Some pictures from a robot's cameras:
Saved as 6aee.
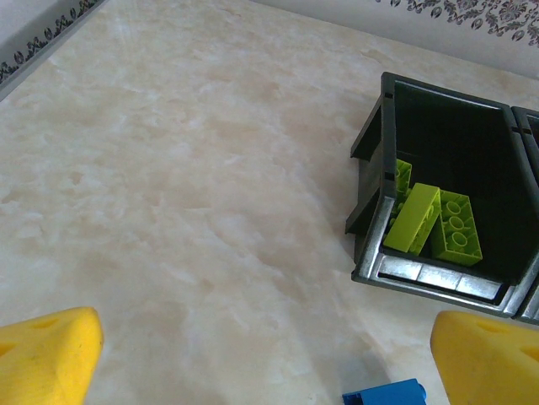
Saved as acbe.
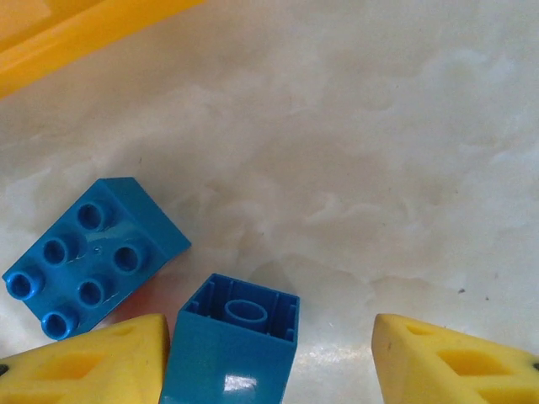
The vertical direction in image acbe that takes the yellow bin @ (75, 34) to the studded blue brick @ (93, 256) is down.
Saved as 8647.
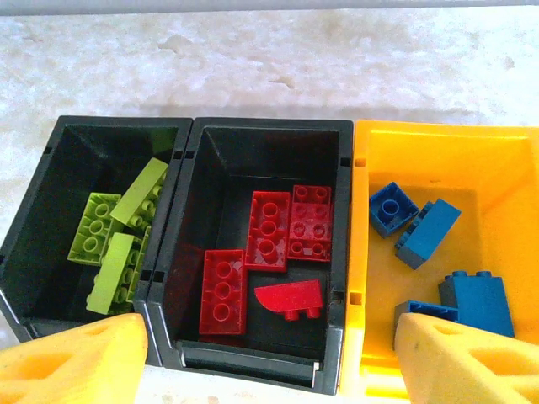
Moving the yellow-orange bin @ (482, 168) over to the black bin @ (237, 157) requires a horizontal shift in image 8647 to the left.
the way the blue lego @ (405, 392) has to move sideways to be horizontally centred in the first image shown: left.
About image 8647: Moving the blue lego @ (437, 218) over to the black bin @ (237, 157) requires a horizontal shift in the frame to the left.
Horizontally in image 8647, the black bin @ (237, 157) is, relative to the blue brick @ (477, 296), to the left.
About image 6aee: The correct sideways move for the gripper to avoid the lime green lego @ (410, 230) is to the left.
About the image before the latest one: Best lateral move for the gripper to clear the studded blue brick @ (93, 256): right.
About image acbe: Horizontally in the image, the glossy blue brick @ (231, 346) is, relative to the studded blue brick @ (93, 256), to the right.
